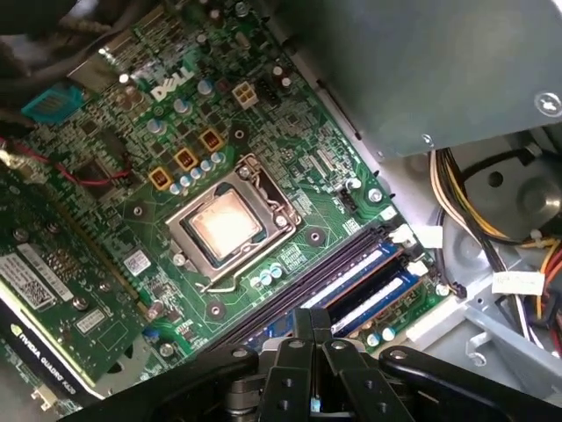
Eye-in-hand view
<question>I'd like to know which is nearer the camera: point x=212, y=193 or point x=95, y=22.
Options: point x=95, y=22 | point x=212, y=193</question>
<answer>point x=95, y=22</answer>
<question>Give me the depth of point x=471, y=345.
Options: 208 mm | 350 mm | 124 mm | 74 mm</question>
<answer>208 mm</answer>
<question>What's the distance from my viewpoint to point x=169, y=287?
Options: 209 mm | 434 mm</question>
<answer>209 mm</answer>
<question>Work out how far point x=320, y=30 is from the camera's viewpoint.
Options: 92 mm | 163 mm</question>
<answer>163 mm</answer>
<question>Does point x=202, y=139 sit beyond the 300 mm mark from the camera?
Options: No | Yes</question>
<answer>No</answer>
